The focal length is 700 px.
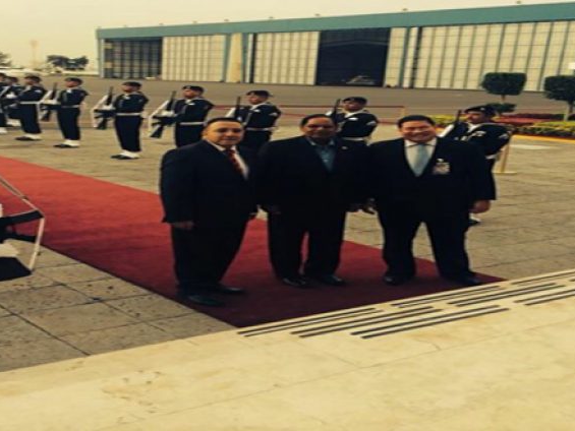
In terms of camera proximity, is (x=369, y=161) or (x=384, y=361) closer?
(x=384, y=361)

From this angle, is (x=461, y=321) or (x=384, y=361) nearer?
(x=384, y=361)

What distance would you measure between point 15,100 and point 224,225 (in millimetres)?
14439

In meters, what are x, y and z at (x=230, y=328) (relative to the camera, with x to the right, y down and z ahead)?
(-0.43, 0.85, 5.25)

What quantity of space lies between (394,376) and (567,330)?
1.40m

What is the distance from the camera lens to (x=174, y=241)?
5851mm

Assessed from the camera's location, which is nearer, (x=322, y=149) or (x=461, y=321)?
(x=461, y=321)

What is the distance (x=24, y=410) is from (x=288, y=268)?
12.5ft

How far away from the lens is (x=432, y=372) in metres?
3.43

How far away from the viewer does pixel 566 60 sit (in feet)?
199

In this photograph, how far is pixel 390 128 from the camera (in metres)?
26.3

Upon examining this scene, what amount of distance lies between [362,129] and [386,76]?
6571 centimetres

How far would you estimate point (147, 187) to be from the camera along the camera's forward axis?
37.7 feet

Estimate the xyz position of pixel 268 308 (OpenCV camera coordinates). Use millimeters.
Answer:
(-161, 772, 5779)

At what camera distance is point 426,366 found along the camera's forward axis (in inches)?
138

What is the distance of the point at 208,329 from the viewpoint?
205 inches

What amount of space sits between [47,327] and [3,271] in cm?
106

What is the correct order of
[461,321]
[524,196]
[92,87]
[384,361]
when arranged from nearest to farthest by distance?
1. [384,361]
2. [461,321]
3. [524,196]
4. [92,87]

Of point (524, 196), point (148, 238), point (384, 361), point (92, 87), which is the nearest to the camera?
point (384, 361)

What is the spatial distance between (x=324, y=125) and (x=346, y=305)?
1594 mm

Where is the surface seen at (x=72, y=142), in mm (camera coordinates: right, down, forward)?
(-5144, -1743, 16591)

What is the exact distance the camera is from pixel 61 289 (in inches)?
237

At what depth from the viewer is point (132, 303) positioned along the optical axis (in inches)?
226
